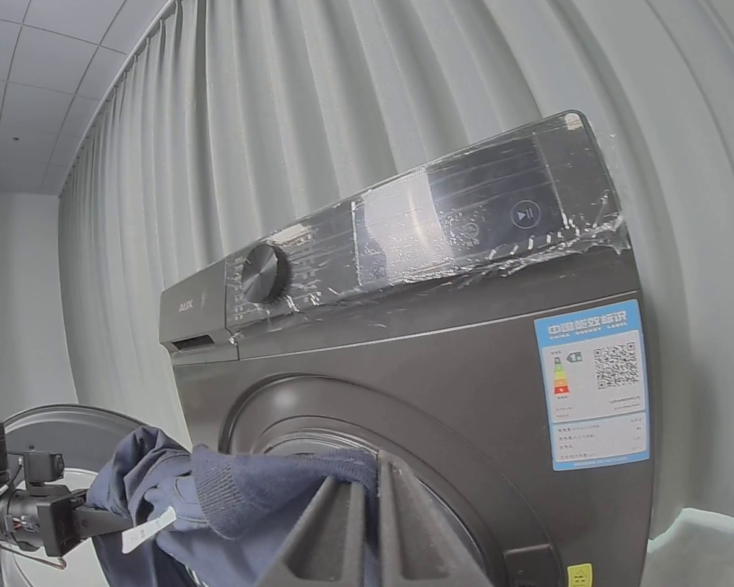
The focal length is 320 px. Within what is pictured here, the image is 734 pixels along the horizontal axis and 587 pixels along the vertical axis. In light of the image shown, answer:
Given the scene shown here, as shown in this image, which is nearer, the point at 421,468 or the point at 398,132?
the point at 421,468

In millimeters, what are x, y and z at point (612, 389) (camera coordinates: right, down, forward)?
(156, 63, 171)

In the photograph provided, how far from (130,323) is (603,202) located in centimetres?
214.9

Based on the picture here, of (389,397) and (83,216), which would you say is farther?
(83,216)

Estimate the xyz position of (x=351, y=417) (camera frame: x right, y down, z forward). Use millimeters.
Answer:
(-15, 117, 291)

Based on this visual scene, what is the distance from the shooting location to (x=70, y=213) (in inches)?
102.84

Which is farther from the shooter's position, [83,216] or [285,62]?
[83,216]

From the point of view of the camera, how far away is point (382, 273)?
0.242m

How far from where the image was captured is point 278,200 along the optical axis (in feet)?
3.417

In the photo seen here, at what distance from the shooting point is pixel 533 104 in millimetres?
667

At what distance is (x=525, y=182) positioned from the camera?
0.619 ft

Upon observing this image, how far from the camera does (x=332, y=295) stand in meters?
0.266

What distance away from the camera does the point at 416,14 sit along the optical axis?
2.529ft

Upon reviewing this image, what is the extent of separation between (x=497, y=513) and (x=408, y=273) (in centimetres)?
20.7

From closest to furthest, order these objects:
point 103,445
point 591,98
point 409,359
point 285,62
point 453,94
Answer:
point 409,359, point 103,445, point 591,98, point 453,94, point 285,62

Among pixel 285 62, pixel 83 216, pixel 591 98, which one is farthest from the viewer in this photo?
pixel 83 216

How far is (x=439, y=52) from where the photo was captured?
0.729m

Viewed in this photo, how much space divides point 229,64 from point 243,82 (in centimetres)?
20.9

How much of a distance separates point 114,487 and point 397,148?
889mm

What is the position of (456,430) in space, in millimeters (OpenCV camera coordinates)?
(68, 105, 230)

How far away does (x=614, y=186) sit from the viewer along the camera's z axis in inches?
6.36

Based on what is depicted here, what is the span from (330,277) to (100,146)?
3095mm
